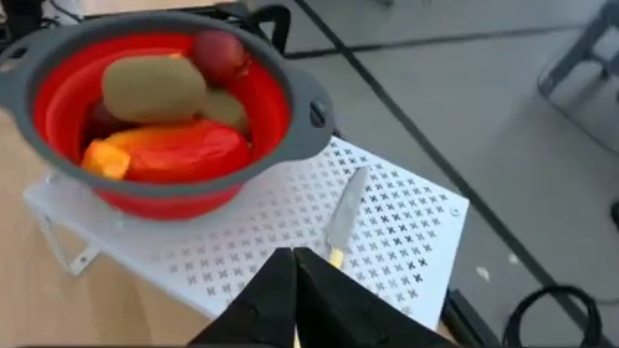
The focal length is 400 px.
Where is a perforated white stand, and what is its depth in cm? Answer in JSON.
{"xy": [198, 256], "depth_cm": 29.7}
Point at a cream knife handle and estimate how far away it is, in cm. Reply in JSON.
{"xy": [333, 250], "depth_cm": 30.6}
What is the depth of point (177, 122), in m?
0.297
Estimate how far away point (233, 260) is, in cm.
29.9
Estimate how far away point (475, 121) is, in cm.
212.1
